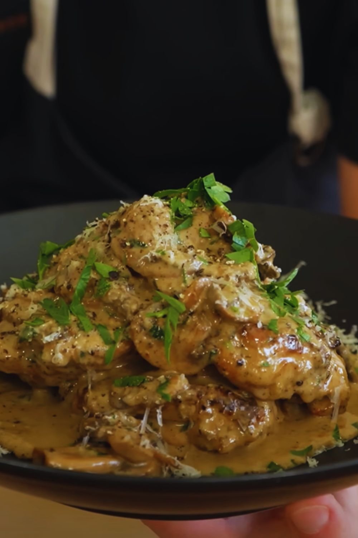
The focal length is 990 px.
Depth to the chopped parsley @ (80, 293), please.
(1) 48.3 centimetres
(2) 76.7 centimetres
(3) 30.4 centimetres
(1) 48.3 centimetres

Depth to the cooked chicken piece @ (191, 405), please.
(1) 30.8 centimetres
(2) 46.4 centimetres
(2) 46.4 centimetres

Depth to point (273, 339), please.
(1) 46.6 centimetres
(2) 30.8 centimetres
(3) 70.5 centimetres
(1) 46.6 centimetres

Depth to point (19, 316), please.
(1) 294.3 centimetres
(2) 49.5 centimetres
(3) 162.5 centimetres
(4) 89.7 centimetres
(2) 49.5 centimetres

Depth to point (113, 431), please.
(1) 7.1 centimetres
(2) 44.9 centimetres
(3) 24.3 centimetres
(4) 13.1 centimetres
(2) 44.9 centimetres

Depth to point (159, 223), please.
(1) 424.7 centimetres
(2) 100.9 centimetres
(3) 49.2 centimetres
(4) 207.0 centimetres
(3) 49.2 centimetres

